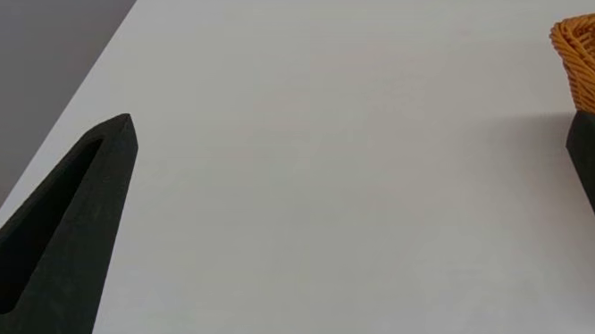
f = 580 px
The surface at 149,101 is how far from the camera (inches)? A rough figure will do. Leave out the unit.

20

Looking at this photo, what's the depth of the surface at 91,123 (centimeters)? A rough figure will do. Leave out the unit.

50

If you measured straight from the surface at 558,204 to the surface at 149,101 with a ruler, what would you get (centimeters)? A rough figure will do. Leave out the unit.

35

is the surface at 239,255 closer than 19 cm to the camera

Nope

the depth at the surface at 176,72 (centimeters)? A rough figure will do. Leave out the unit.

55

